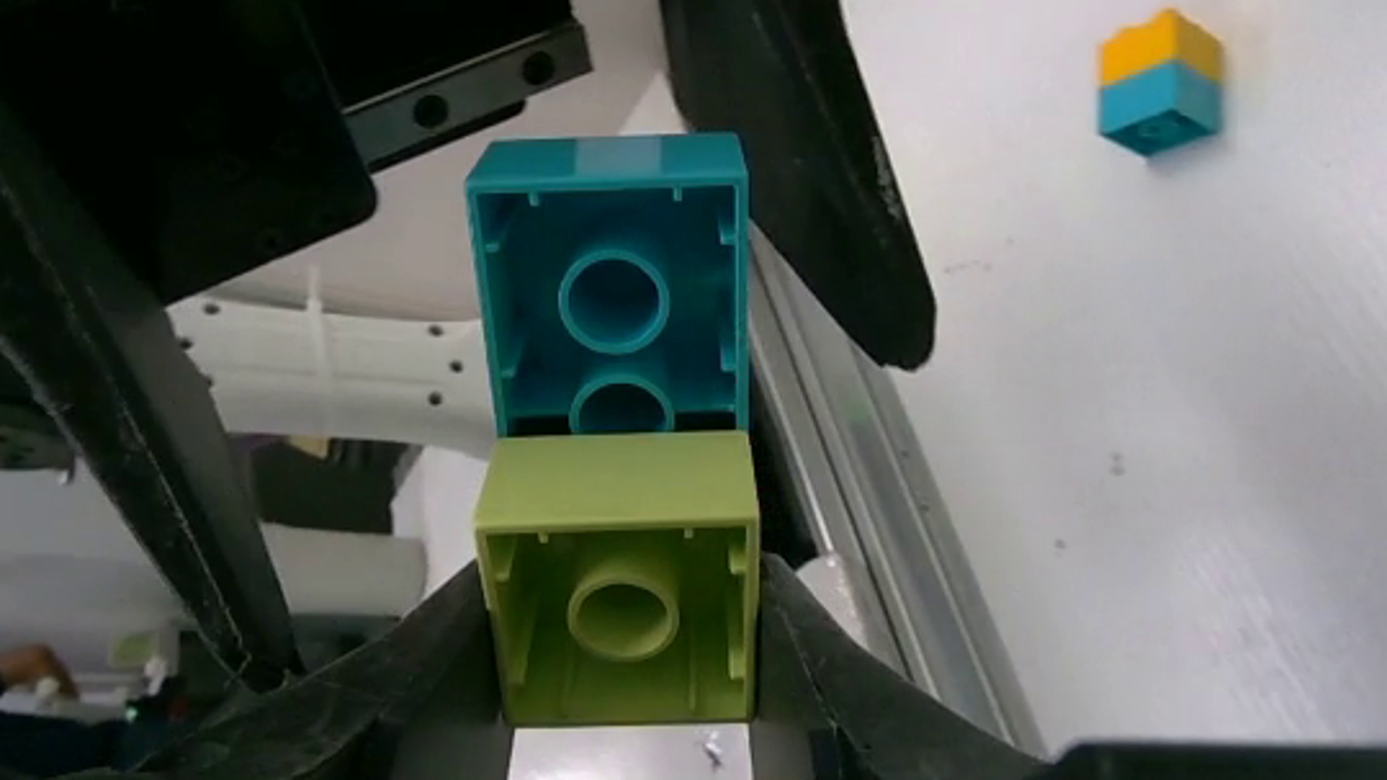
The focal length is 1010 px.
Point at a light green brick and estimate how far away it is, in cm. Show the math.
Location: (618, 536)
Edge pixels: (615, 437), (622, 722)
Size in pixels = √((622 − 615)² + (722 − 437)²) = 285 px
Physical size ≈ 3.7 cm
Distance from the camera = focal length × physical size ÷ size in pixels = 1010 × 3.7 ÷ 285 = 13.1 cm
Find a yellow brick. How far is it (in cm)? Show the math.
Location: (1141, 47)
Edge pixels: (1103, 50), (1222, 45)
Size in pixels = √((1222 − 1103)² + (50 − 45)²) = 119 px
Physical size ≈ 4.3 cm
Distance from the camera = focal length × physical size ÷ size in pixels = 1010 × 4.3 ÷ 119 = 36.5 cm
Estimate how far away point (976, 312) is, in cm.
46.7
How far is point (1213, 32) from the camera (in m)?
0.386
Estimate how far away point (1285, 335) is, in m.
0.349
